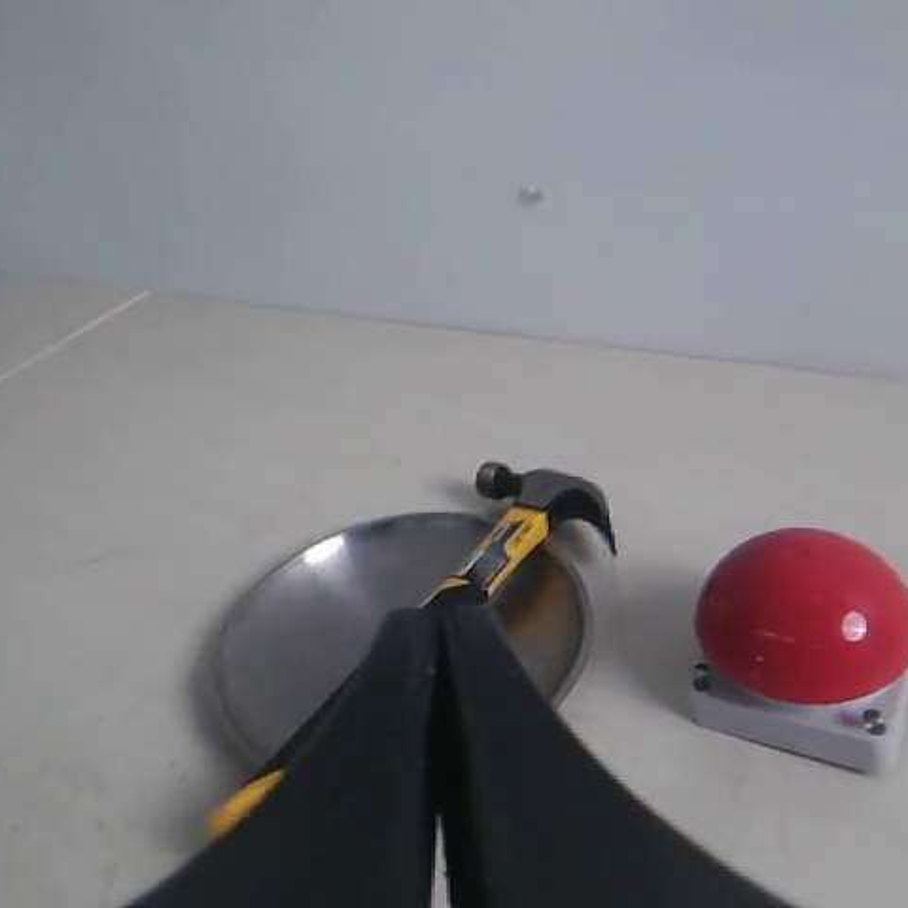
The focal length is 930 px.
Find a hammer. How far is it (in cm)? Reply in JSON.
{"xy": [547, 496], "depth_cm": 55.9}
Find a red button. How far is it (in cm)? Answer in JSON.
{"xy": [806, 619], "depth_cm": 38.8}
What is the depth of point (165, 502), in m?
0.687
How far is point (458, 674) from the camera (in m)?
0.097
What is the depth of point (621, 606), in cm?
50.9
